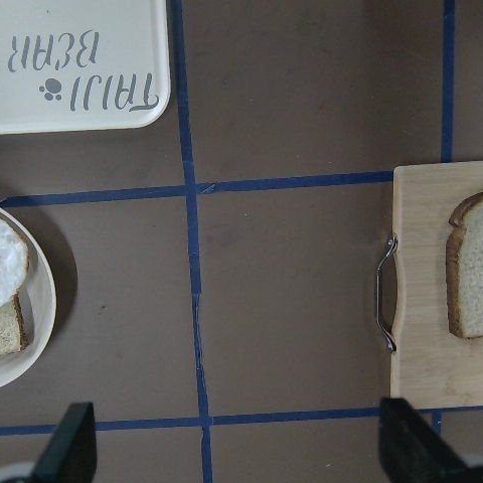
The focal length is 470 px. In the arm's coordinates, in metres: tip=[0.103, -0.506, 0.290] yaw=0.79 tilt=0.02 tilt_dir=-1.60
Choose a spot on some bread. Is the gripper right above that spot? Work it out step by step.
Bread: at (482, 247)
Where the gripper would land: (217, 263)
Gap right in the picture ~ 0.238 m
Gap up in the picture ~ 0.016 m
Picture right, in the arm's axes = (cos(yaw), sin(yaw)) = (cos(0.79), sin(0.79)) = (0.704, 0.710)
Picture up, in the arm's axes = (-sin(yaw), cos(yaw)) = (-0.710, 0.704)
Move = gap right * picture right + gap up * picture up = 0.238 * (0.704, 0.710) + 0.016 * (-0.710, 0.704) = (0.156, 0.180) m
Goal = tip + move = (0.103, -0.506) + (0.156, 0.180) = (0.259, -0.326) m
Distance to move = sqrt(0.156**2 + 0.180**2) = 0.238 m
Lined up (within 0.02 m)? 0.238 >= 0.02, so no
